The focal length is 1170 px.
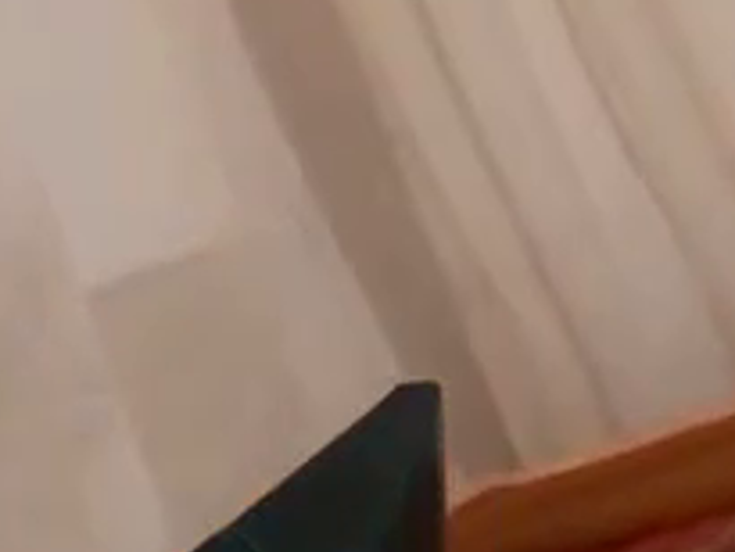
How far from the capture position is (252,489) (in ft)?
1.036

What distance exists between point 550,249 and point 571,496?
84 mm

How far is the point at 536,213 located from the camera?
32.3 cm

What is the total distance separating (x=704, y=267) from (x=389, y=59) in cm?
10.7

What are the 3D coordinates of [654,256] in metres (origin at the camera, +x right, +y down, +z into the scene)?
(0.081, -0.006, 0.318)

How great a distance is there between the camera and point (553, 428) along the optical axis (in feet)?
1.027

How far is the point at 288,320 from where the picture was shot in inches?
12.69

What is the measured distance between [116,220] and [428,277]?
8.7 centimetres

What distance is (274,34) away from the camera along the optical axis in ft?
1.104

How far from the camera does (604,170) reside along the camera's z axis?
0.324 meters

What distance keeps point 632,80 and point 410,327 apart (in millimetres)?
95

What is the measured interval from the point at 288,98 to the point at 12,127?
3.03 inches

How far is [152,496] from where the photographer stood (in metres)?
0.317

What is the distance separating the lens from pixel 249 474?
0.316 meters

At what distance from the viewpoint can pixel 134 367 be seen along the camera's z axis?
323 millimetres

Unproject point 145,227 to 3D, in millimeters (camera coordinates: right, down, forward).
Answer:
(-60, -14, 329)

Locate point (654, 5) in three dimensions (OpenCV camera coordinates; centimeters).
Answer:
(8.4, -7.9, 33.1)

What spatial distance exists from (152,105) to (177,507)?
4.37 inches
